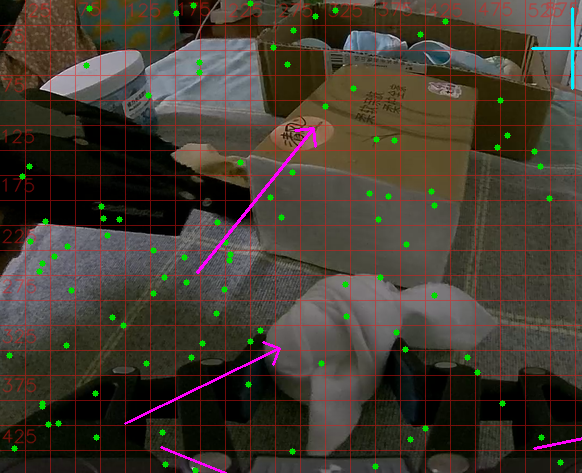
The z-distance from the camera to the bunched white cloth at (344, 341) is 12.3 cm.
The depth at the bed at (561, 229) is 20.3 cm.
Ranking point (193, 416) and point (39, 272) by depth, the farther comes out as point (39, 272).
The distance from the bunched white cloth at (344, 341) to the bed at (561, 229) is 17.1 cm.
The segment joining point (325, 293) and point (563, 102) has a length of 38.5 cm.
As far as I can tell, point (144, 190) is 15.3 cm from the camera.
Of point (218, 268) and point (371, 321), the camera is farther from point (218, 268).
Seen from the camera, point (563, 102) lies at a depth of 34.2 cm.
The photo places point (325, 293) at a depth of 13.2 cm.
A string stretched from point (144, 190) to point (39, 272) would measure 12.9 cm.
